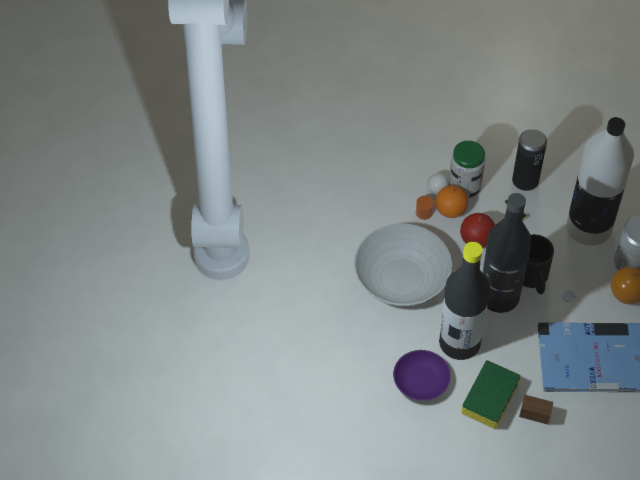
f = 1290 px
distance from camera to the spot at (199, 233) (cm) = 235
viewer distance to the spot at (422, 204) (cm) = 249
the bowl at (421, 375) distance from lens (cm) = 231
